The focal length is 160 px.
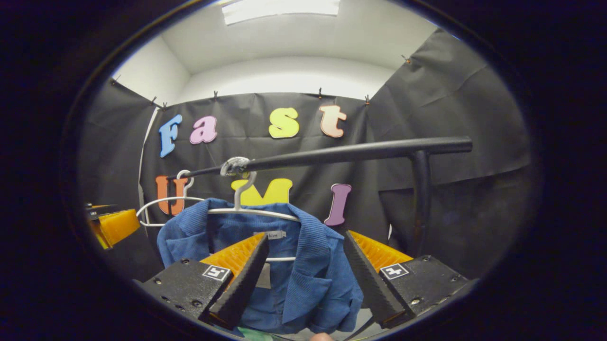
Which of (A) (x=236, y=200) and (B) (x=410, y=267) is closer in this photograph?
(B) (x=410, y=267)

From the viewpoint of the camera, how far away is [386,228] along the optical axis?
0.70 metres

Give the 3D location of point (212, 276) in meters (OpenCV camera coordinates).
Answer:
(-0.048, 0.056, 0.060)

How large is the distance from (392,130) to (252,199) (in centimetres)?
79.6

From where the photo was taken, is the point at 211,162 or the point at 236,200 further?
the point at 211,162

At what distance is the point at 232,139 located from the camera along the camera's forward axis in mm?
755

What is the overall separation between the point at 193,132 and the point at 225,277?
1004mm

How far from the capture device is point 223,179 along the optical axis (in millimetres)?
819

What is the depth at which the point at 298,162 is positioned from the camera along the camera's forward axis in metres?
0.15

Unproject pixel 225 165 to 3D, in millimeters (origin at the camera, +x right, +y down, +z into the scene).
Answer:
(-101, -31, 197)

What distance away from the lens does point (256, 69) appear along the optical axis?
39.77 inches

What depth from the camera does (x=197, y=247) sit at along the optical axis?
165 mm

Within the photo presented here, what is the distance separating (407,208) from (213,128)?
1082mm

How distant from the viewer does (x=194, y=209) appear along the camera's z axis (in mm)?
176

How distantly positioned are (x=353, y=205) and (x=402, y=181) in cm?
31.2

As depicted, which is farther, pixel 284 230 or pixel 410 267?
pixel 284 230

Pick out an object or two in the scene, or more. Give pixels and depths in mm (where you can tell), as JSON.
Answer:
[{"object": "white hanger", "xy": [240, 210]}, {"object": "black rail", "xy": [351, 153], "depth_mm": 125}]

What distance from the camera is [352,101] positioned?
2.652 ft
